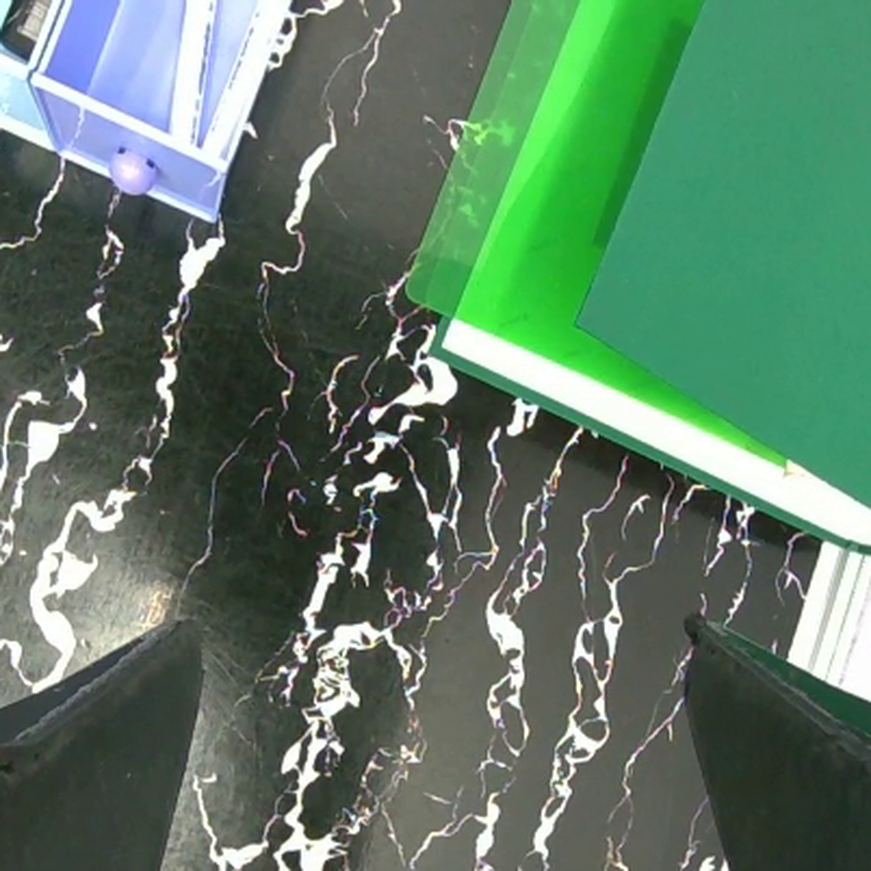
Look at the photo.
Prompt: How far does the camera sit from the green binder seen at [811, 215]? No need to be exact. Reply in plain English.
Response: Approximately 36 centimeters.

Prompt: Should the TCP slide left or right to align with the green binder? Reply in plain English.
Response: The answer is right.

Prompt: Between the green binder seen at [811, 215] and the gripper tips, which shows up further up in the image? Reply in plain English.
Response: In the image, the green binder seen at [811, 215] appears further up.

